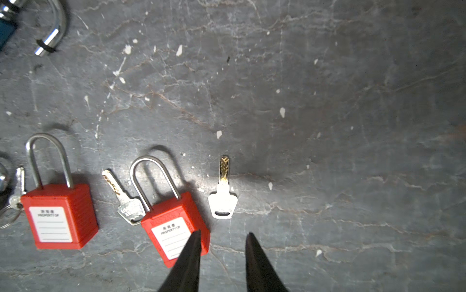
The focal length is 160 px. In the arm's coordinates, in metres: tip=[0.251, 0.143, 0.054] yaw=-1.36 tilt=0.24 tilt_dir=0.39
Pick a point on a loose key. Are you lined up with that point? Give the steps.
Loose key: pixel (222, 199)
Where the gripper would land: (223, 195)
Offset right in the image ≈ -0.002 m
Offset up in the image ≈ -0.004 m
Image right, in the arm's axes = (cos(yaw), sin(yaw)) = (cos(-1.36), sin(-1.36)) = (0.209, -0.978)
Image up, in the arm's axes = (-sin(yaw), cos(yaw)) = (0.978, 0.209)
Move = offset right × image right + offset up × image up = -0.002 × (0.209, -0.978) + (-0.004) × (0.978, 0.209) = (-0.004, 0.001) m
Goal = tip + move = (0.251, 0.143) + (-0.004, 0.001) = (0.247, 0.144) m
Distance to move = √((-0.004)² + 0.001²) = 0.004 m
Lined up (within 0.02 m)? 0.004 < 0.02, so yes
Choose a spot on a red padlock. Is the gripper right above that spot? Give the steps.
Red padlock: pixel (166, 227)
Where the gripper would land: (223, 195)
Offset right in the image ≈ -0.043 m
Offset up in the image ≈ -0.015 m
Image right, in the arm's axes = (cos(yaw), sin(yaw)) = (cos(-1.36), sin(-1.36)) = (0.209, -0.978)
Image up, in the arm's axes = (-sin(yaw), cos(yaw)) = (0.978, 0.209)
Move = offset right × image right + offset up × image up = -0.043 × (0.209, -0.978) + (-0.015) × (0.978, 0.209) = (-0.024, 0.039) m
Goal = tip + move = (0.251, 0.143) + (-0.024, 0.039) = (0.227, 0.182) m
Distance to move = √((-0.024)² + 0.039²) = 0.046 m
Lined up (within 0.02 m)? 0.046 ≥ 0.02, so no
